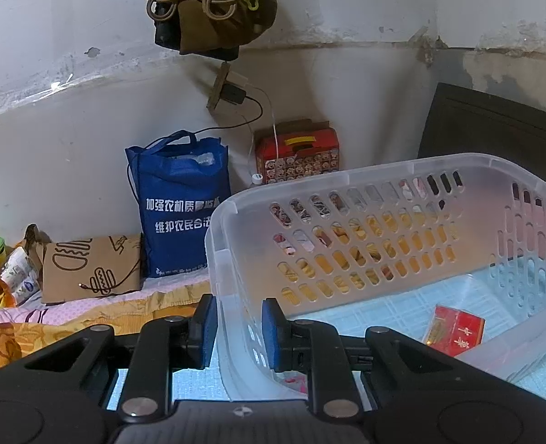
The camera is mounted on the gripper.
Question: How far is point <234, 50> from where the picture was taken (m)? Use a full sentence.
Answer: Seen from the camera, point <234, 50> lies at a depth of 0.772 m.

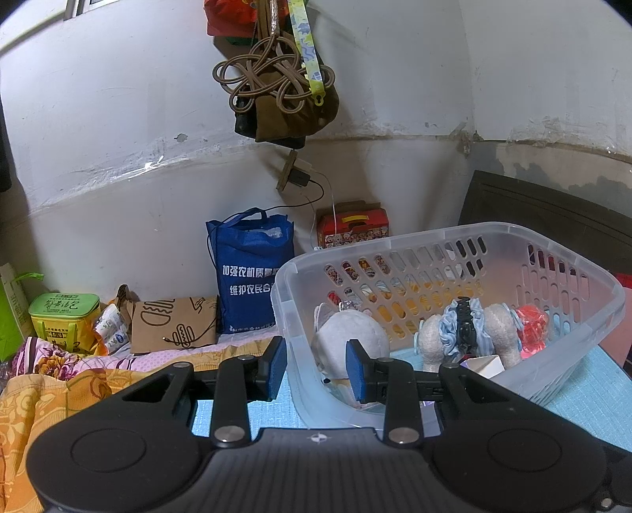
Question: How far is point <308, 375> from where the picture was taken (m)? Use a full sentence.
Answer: Seen from the camera, point <308, 375> lies at a depth of 0.144 m.

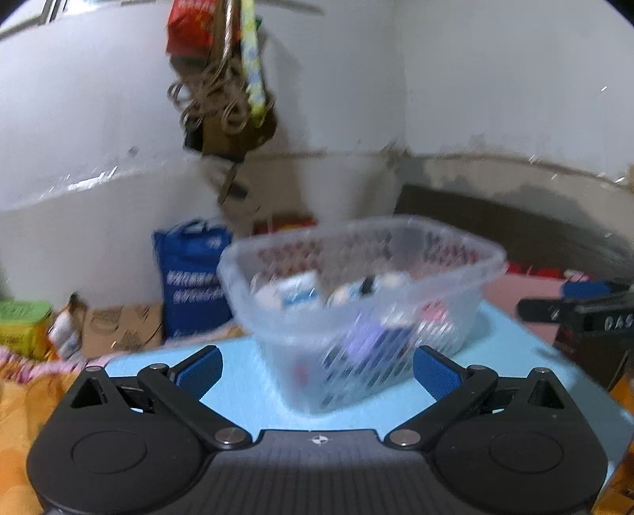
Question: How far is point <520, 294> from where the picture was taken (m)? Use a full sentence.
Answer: Seen from the camera, point <520, 294> lies at a depth of 0.738 m.

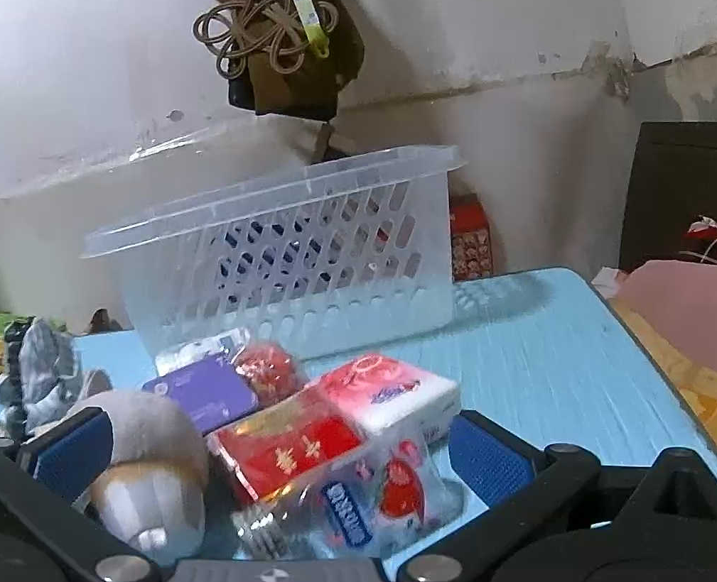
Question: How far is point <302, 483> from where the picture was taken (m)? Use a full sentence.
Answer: Seen from the camera, point <302, 483> lies at a depth of 0.185 m.

